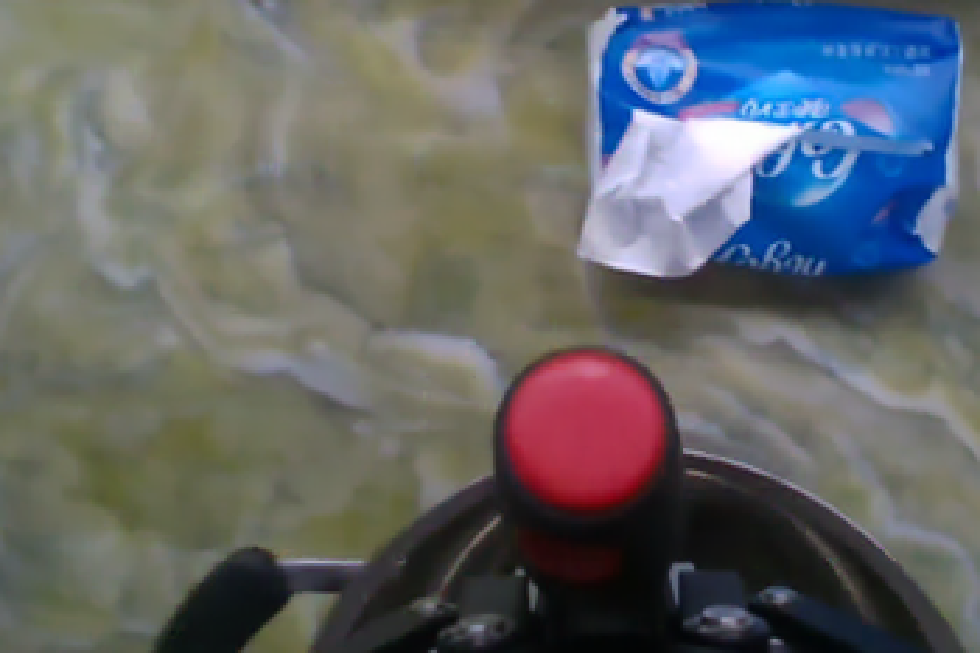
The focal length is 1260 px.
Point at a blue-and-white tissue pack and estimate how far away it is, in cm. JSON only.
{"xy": [774, 105], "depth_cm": 49.4}
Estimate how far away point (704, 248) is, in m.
0.494
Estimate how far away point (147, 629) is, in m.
0.553
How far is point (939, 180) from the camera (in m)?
0.491
